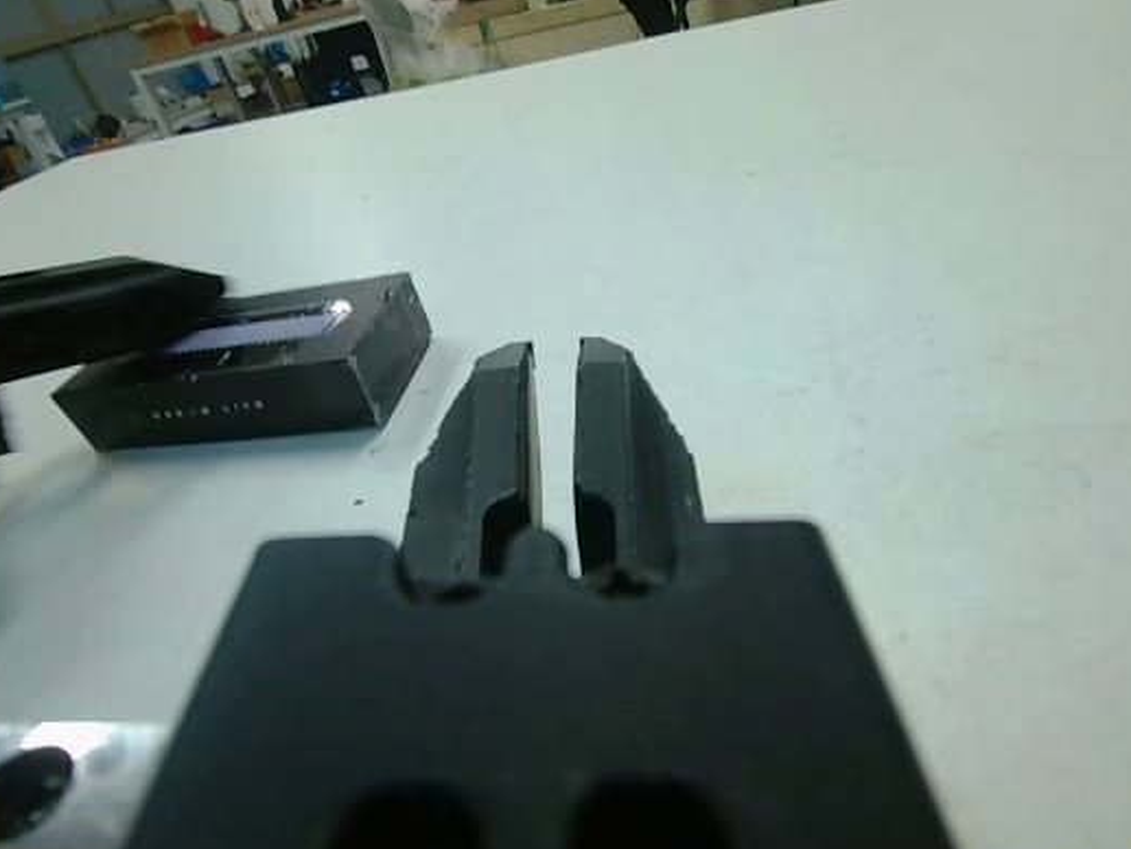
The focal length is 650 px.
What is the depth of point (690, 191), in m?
0.311
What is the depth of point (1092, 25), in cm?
38.3
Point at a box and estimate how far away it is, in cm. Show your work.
Pixel: (248, 364)
Edges: (53, 396), (428, 344)
Apparent size = √((428 − 53)² + (396 − 344)²) = 379 px
Physical size ≈ 13.3 cm
Depth = focal length × physical size / apparent size = 650 × 13.3 / 379 = 22.8 cm
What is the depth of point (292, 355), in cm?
21.0
